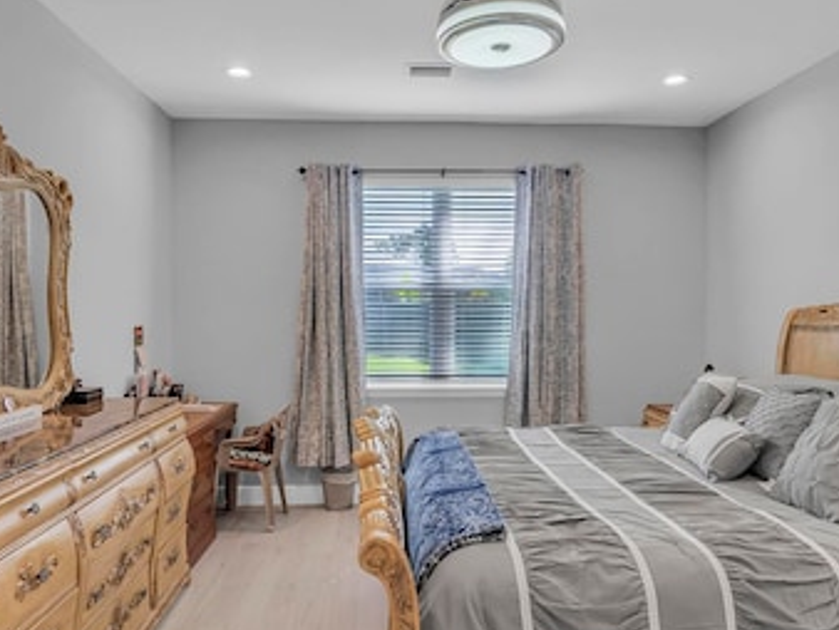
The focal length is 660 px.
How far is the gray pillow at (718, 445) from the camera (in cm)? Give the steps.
Edges: (694, 430), (750, 470)
Physical size ≈ 27.0 cm
Apparent size = √((750 − 694)² + (470 − 430)²) = 69 px
Distance = focal length × physical size / apparent size = 660 × 27.0 / 69 = 258.3 cm
